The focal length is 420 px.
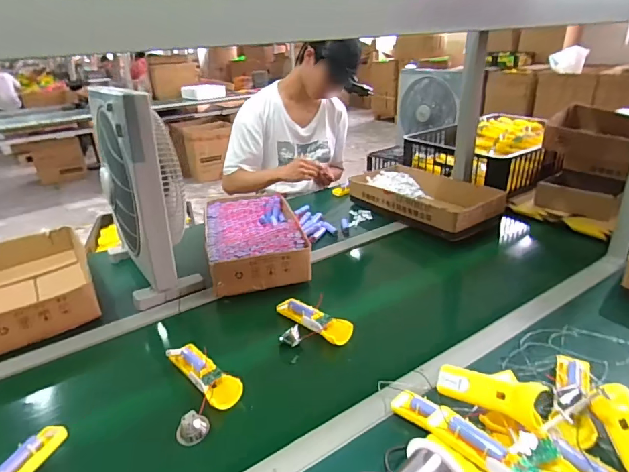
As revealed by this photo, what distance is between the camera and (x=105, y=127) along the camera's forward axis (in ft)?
2.722

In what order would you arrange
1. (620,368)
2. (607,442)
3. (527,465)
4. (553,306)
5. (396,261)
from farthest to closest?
(396,261) → (553,306) → (620,368) → (607,442) → (527,465)

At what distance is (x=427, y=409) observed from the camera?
1.872 ft

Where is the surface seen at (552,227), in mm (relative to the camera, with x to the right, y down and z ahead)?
(651, -23, 1159)

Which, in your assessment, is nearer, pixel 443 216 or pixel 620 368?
pixel 620 368

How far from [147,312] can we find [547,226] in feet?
3.432

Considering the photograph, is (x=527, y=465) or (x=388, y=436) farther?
(x=388, y=436)

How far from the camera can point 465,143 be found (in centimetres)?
120.3

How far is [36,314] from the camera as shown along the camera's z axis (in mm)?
766

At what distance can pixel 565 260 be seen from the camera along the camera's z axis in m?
1.129

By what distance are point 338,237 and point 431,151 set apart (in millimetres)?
487

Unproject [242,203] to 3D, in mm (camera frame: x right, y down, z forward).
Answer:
(-200, -91, 1187)

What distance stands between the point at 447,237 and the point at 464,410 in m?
0.581

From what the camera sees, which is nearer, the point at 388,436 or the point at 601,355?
the point at 388,436

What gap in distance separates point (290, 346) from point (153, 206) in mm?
367

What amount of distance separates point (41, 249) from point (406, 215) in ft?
3.097

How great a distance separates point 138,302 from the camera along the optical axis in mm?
875

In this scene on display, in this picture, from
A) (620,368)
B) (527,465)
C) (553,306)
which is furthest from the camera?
(553,306)

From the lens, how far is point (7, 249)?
1042mm

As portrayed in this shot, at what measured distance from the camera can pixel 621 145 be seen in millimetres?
1063

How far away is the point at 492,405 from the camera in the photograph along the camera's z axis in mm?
541

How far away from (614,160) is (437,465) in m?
1.048

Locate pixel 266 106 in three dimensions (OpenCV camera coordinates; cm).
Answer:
(-16.7, -45.7, 149.6)
